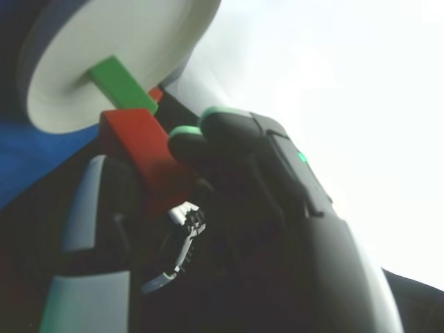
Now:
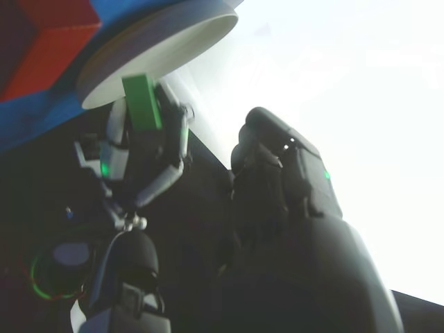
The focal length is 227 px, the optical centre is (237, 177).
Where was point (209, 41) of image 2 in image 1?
[203, 19]
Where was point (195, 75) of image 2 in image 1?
[214, 71]
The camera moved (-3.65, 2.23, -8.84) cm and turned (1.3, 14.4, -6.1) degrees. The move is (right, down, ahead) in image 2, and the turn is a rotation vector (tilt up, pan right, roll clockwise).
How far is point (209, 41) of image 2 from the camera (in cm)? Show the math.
Match in image 1: (203, 19)
Lens distortion: small
With the camera's turn undone = (203, 19) rotated by (-1.3, -14.4, 6.1) degrees = (160, 11)
Shift in x = 160 - 209 = -49 px
Pixels from centre = 160 - 237 = -77 px
Depth = (focal length * move right - pixels from centre * move ahead) / shift = (227 * (-3.65) - (-77) * (-8.84)) / (-49) = (-828.55 - 680.68) / (-49) = -1509.23 / (-49) = 30.8 cm
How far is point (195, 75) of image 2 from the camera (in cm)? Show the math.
Match in image 1: (214, 71)
Lens distortion: small
With the camera's turn undone = (214, 71) rotated by (-1.3, -14.4, 6.1) degrees = (166, 67)
Shift in x = 166 - 195 = -29 px
Pixels from centre = 166 - 237 = -71 px
Depth = (focal length * move right - pixels from centre * move ahead) / shift = (227 * (-3.65) - (-71) * (-8.84)) / (-29) = (-828.55 - 627.64) / (-29) = -1456.19 / (-29) = 50.2 cm
